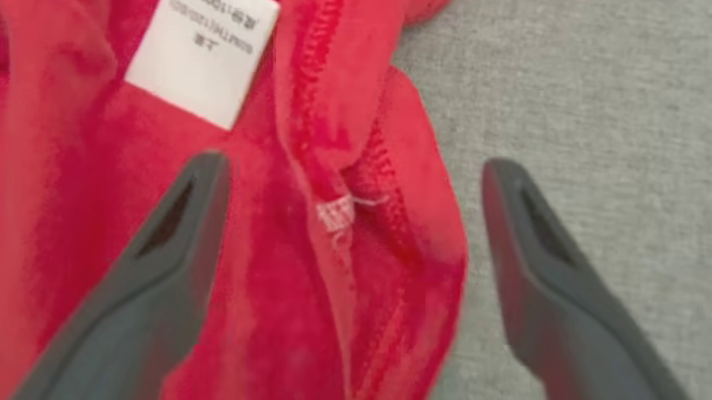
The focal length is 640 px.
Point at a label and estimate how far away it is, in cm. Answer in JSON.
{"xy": [201, 38], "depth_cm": 13.9}
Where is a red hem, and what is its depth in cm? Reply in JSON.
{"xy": [363, 118], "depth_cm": 13.5}
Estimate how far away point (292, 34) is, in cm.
14.0
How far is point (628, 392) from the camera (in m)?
0.068
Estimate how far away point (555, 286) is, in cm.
8.1
